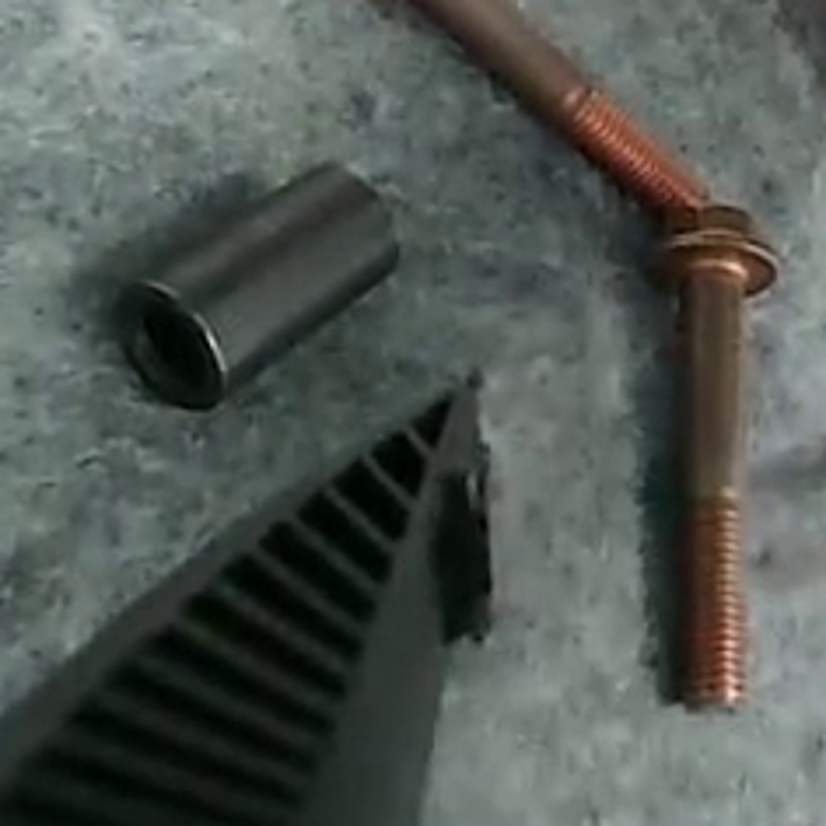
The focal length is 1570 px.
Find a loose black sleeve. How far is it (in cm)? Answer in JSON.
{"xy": [264, 285], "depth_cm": 18.6}
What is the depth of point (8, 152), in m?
0.19
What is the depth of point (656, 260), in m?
0.24
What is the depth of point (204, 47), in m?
0.21
